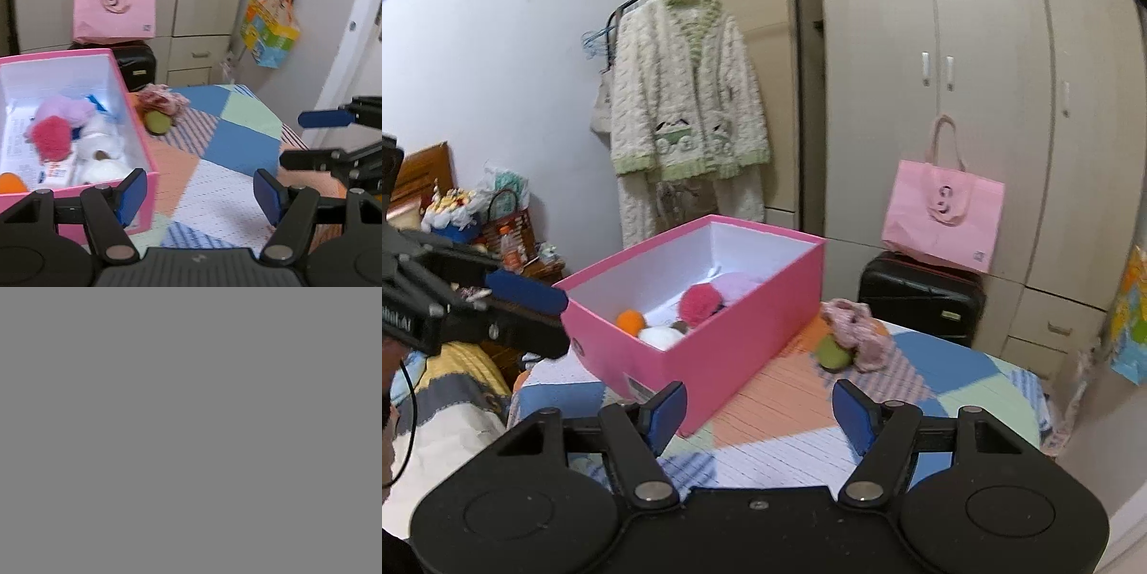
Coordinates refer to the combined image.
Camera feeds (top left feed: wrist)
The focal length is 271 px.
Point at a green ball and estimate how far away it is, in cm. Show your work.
Position in the image: (157, 122)
Edges: (144, 117), (169, 130)
Size in pixels = sqrt((169 - 144)^2 + (130 - 117)^2) = 28 px
Physical size: about 4.6 cm
Depth = focal length * physical size / size in pixels = 271 * 4.6 / 28 = 44.5 cm
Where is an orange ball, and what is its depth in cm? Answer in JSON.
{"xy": [10, 183], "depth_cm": 26.3}
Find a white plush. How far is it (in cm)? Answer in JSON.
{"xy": [102, 166], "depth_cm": 25.7}
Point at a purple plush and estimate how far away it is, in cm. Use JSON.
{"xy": [63, 108], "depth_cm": 35.8}
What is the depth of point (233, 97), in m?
0.592
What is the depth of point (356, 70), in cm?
88.6
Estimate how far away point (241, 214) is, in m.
0.341
